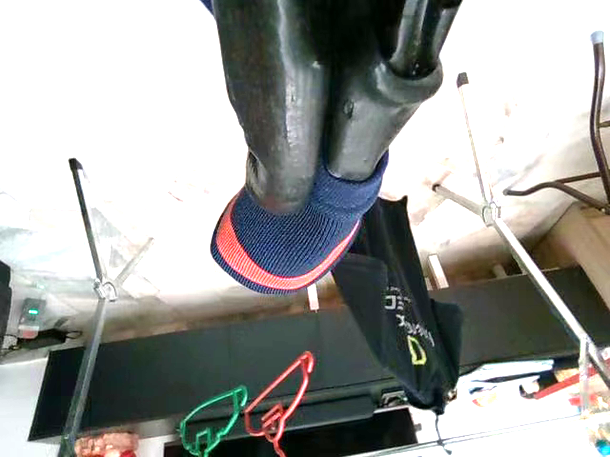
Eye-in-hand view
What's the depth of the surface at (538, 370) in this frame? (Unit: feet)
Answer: 4.7
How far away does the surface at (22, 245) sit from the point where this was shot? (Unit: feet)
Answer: 4.3
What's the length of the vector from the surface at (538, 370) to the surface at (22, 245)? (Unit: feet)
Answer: 6.4
